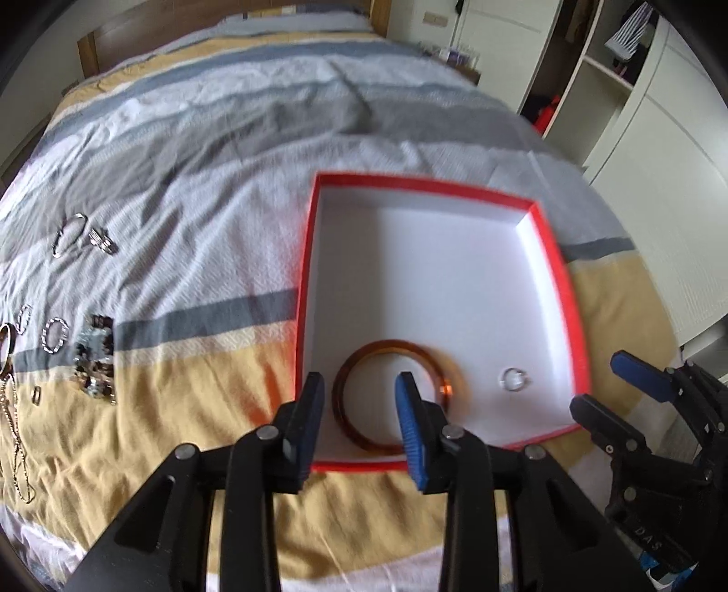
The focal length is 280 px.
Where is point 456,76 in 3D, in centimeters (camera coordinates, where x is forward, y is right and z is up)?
(51.5, 25.1, 60.3)

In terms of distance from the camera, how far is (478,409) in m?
0.17

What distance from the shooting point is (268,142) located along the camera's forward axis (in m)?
0.27

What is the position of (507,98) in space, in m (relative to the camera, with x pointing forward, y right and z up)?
(1.000, 0.763, 1.081)

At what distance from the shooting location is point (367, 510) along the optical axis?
137 mm

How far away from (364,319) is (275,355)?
6.5 centimetres

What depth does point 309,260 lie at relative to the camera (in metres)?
0.18

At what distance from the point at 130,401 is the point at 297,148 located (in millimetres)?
280

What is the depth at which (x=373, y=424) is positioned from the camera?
163 millimetres

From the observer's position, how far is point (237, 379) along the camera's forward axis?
0.16 m

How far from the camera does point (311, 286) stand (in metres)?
0.18

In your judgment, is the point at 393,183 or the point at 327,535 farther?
the point at 393,183

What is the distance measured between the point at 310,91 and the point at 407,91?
18.3 centimetres

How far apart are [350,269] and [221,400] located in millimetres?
130

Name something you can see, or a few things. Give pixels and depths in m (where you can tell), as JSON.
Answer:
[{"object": "striped bedspread", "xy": [204, 182], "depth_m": 0.241}, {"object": "silver ring", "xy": [513, 379]}, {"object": "red box", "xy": [553, 255], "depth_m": 0.196}, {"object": "amber bangle", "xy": [387, 400]}]

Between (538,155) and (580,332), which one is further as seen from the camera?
(538,155)

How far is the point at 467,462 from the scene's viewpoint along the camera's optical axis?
62mm

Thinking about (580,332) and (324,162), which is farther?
(324,162)
